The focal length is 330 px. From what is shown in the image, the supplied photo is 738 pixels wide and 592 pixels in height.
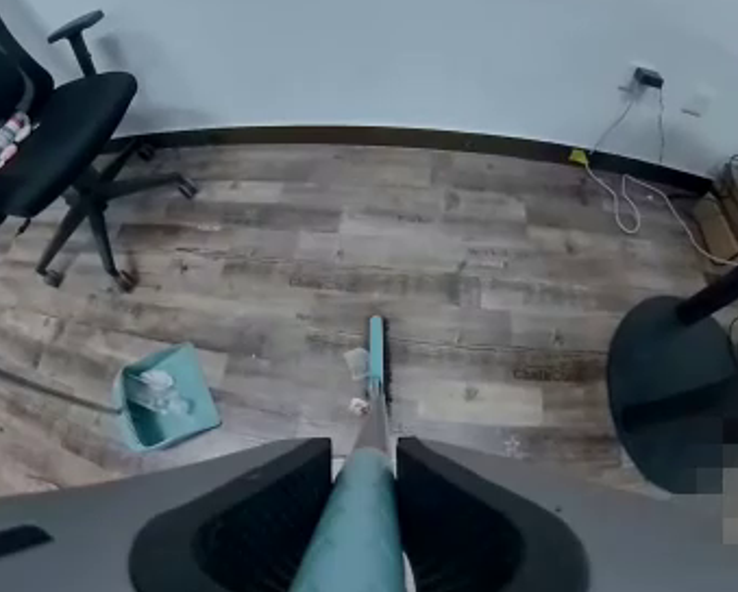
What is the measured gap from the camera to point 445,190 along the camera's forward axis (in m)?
0.957

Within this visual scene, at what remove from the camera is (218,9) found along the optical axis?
2.272ft

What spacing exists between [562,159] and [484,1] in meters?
0.624

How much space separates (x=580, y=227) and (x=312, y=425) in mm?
987

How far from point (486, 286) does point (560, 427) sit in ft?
1.378

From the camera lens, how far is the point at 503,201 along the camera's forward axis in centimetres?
95.4

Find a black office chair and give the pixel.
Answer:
(3, 94)

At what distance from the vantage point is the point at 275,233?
89.4cm

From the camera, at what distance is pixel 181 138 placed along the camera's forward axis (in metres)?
1.035

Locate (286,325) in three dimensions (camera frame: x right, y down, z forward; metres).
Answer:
(-0.209, 0.075, 0.813)

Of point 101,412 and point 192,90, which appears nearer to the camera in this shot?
point 101,412

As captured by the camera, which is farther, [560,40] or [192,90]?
[192,90]

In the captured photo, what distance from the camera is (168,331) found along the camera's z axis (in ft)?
2.600

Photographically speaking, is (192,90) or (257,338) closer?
(257,338)

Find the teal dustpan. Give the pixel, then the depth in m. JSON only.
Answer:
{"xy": [160, 397], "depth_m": 0.728}

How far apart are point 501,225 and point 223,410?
3.000ft

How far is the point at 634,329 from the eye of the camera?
77.8 centimetres

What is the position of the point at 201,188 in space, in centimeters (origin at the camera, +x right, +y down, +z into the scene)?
(-53.1, -33.7, 93.8)

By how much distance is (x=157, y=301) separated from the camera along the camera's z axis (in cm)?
81.8
